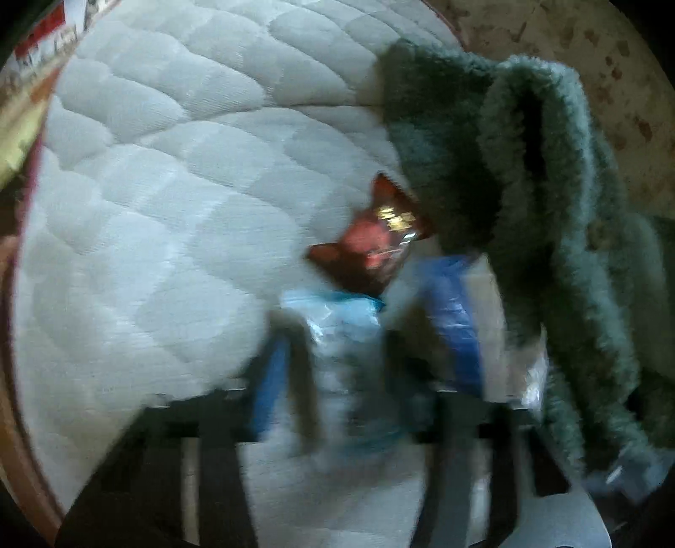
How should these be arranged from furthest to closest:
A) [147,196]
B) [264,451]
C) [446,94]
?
[446,94], [147,196], [264,451]

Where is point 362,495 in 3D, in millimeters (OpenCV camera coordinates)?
(15, 116, 101)

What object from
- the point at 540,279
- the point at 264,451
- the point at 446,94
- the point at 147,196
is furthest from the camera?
the point at 446,94

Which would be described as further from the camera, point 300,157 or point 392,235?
point 300,157

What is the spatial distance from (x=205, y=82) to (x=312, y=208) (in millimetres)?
153

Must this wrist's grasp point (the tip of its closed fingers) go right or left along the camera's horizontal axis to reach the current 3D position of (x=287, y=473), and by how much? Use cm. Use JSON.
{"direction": "left", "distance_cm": 2.2}

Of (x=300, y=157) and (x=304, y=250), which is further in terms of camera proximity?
(x=300, y=157)

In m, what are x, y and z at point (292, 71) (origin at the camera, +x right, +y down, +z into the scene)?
(-0.036, -0.179, 0.173)

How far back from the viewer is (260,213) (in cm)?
15.2

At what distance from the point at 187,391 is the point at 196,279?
5.8 cm

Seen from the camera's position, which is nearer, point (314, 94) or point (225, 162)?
point (225, 162)

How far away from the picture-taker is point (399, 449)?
11.5cm

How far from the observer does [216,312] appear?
12.1cm

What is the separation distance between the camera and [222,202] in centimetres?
14.7

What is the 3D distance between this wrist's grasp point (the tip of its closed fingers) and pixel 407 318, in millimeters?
49

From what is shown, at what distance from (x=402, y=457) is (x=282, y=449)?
0.065 m

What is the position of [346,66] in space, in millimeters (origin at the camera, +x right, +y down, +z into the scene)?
(11, -193, 182)

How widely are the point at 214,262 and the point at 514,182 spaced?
7.78 inches

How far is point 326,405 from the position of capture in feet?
0.366

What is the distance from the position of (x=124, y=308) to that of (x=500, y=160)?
25.3 centimetres

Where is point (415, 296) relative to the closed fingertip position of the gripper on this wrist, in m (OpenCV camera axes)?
(0.051, -0.022, 0.027)

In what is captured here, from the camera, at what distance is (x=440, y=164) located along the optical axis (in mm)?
207

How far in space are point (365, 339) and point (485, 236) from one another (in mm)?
138

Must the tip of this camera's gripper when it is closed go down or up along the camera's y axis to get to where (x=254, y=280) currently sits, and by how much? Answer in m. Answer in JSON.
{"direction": "up", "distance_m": 0.033}

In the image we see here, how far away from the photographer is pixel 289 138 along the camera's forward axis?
184 mm

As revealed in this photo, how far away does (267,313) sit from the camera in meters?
0.128

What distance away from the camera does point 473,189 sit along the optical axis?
187 mm
